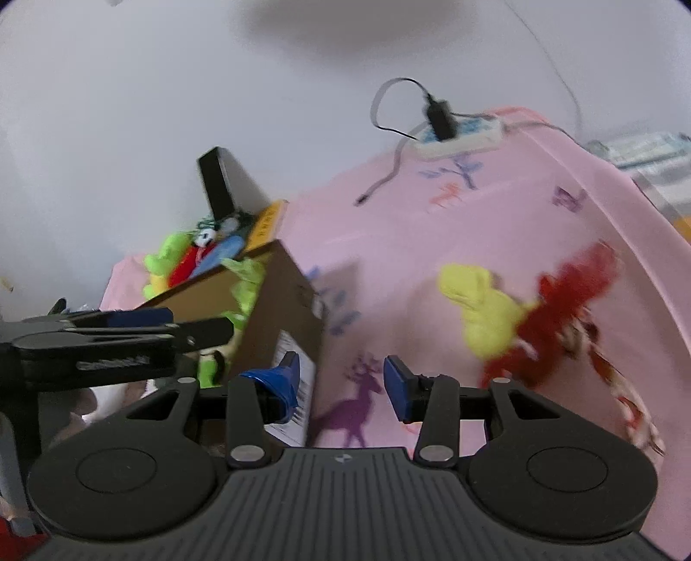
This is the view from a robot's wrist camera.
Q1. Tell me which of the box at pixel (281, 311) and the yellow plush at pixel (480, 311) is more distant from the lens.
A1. I'd go with the box.

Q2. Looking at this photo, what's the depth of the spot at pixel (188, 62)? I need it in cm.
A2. About 49.6 cm.

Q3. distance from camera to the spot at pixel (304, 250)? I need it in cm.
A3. Close to 51.3 cm.

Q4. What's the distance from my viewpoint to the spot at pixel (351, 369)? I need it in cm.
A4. Roughly 30.1 cm from the viewpoint.

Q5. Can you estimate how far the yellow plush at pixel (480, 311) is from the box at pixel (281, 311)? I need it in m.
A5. 0.174 m or so.

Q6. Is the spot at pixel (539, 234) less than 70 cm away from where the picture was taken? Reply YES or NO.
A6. YES

